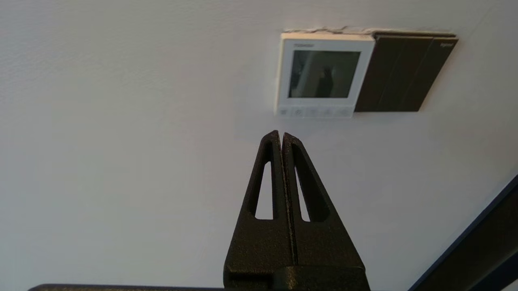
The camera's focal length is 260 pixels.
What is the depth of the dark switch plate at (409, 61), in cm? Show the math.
Real span ≈ 8.7 cm
Edge pixels: (397, 111), (417, 33)
Span in the image = √((417 - 397)² + (111 - 33)²) = 81 px
Distance from the camera = focal length · real span / span in the image = 260 · 8.7 / 81 = 27.9 cm
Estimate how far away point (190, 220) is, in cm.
40.6
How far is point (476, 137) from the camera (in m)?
0.355
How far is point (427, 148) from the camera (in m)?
0.360
